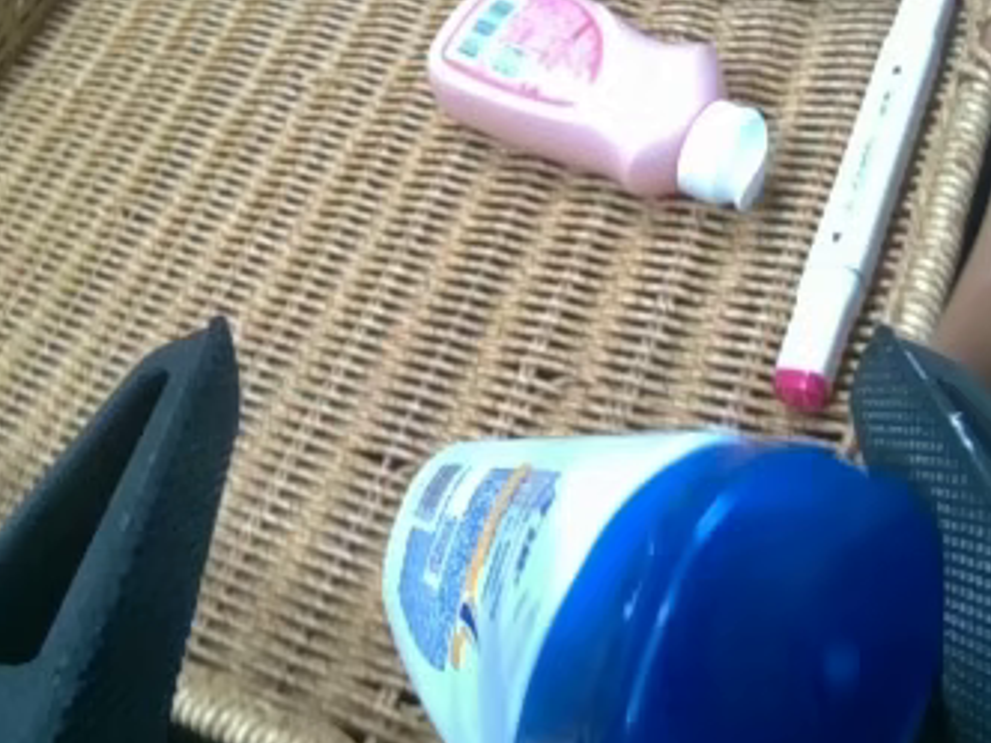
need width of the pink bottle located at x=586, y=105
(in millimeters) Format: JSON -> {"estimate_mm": 43}
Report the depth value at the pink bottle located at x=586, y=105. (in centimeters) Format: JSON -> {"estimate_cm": 28.5}
